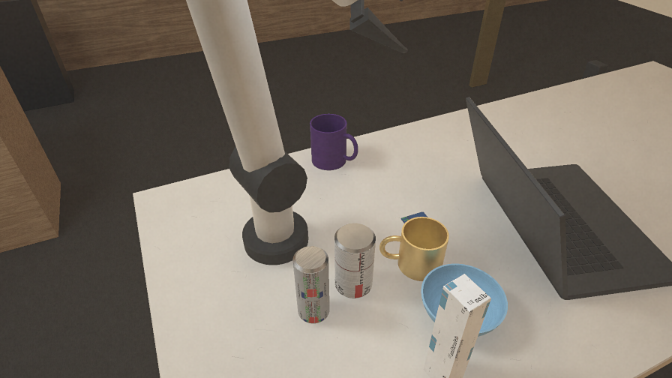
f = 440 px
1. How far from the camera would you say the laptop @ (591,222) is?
Roughly 88.2 centimetres
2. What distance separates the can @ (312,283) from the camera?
Roughly 65.0 centimetres
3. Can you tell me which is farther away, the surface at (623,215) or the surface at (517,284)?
The surface at (623,215)
